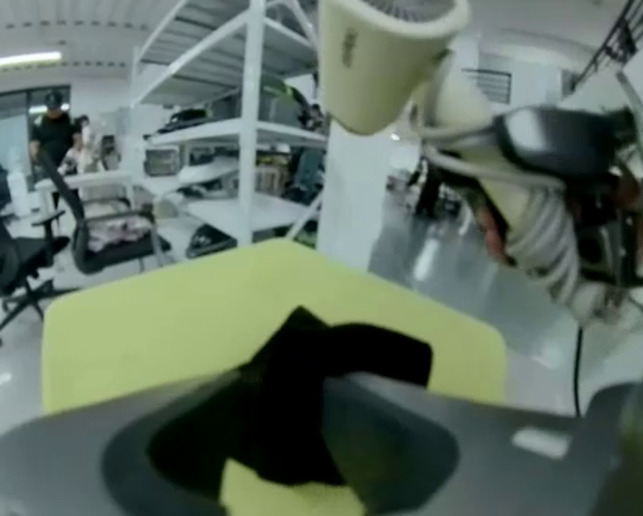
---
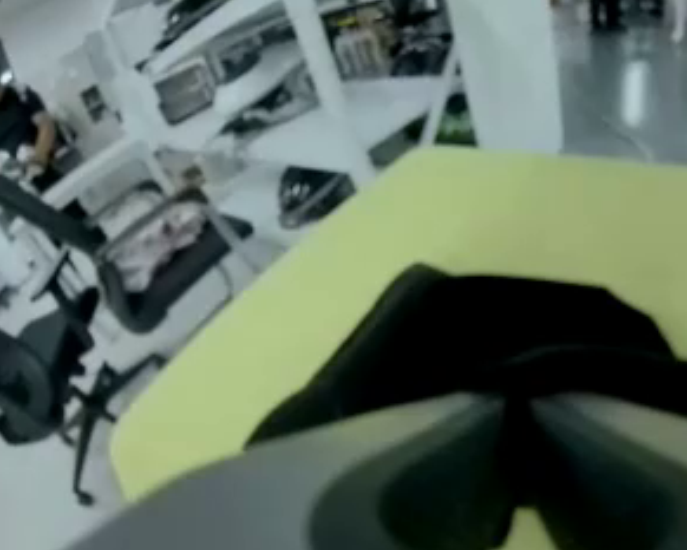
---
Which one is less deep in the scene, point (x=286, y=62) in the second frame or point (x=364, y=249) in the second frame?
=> Point (x=364, y=249) in the second frame
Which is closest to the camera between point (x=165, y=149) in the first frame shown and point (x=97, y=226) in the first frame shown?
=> Point (x=97, y=226) in the first frame shown
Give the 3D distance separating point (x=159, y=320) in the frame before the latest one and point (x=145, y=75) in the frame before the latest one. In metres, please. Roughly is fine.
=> Around 5.4 meters
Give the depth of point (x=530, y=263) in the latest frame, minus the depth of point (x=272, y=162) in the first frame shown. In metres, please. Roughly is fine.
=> -4.2 meters
